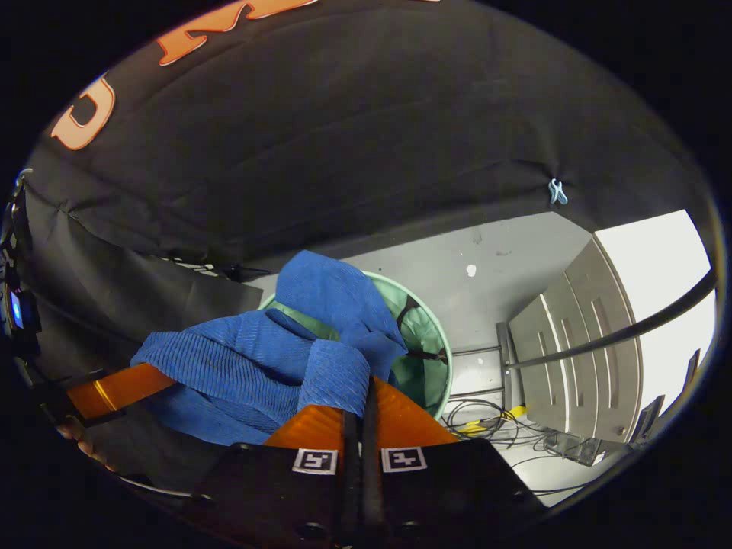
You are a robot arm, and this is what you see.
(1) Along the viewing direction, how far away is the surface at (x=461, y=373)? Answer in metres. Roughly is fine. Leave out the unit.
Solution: 0.74
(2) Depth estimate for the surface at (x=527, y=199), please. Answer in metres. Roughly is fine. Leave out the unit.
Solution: 0.90
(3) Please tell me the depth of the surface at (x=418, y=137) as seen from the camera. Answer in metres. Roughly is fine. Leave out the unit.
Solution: 0.60
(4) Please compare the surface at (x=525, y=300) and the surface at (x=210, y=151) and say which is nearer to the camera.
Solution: surface at (x=210, y=151)
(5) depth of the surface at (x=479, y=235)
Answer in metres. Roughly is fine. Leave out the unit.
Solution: 0.97
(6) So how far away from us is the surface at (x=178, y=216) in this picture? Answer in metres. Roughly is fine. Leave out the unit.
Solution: 0.66
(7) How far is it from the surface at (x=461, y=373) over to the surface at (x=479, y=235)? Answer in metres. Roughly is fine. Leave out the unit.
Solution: 0.64
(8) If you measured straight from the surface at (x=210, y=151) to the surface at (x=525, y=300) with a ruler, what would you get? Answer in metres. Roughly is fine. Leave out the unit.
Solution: 1.17
